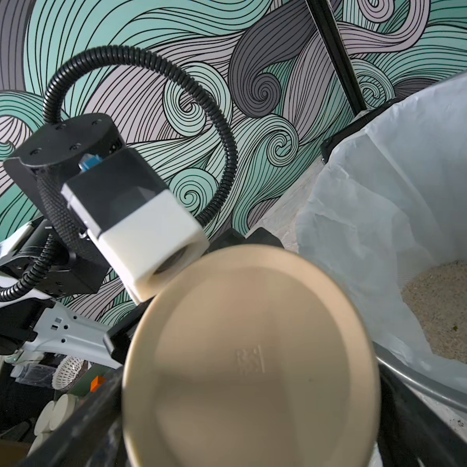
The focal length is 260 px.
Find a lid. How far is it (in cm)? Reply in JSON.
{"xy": [251, 368], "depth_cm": 8.1}
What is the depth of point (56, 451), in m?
0.062
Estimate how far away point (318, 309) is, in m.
0.086
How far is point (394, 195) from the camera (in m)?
0.299
